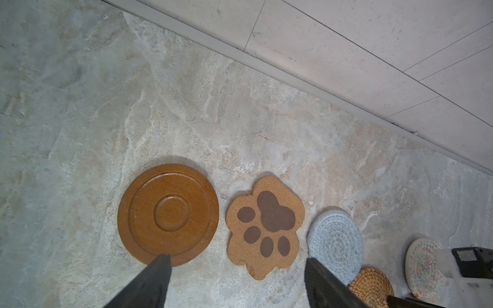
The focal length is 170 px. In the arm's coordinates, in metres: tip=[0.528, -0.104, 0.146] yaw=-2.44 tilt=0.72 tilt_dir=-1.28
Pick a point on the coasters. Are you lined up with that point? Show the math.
Coasters: pixel (167, 214)
Going straight down, the gripper lands at: (207, 224)
Offset right in the image: about -0.046 m
Offset up in the image: about 0.012 m
Image right, in the arm's axes = (cos(yaw), sin(yaw)) = (cos(-2.44), sin(-2.44)) = (-0.764, -0.645)
Image up, in the arm's axes = (-sin(yaw), cos(yaw)) = (0.645, -0.764)
Move = offset right * image right + offset up * image up = -0.046 * (-0.764, -0.645) + 0.012 * (0.645, -0.764) = (0.043, 0.021) m
Target = tip + move = (0.528, -0.104) + (0.043, 0.021) = (0.571, -0.083) m
Length of the move = sqrt(0.043^2 + 0.021^2) = 0.048 m
Lined up (within 0.02 m)? 0.048 >= 0.02, so no
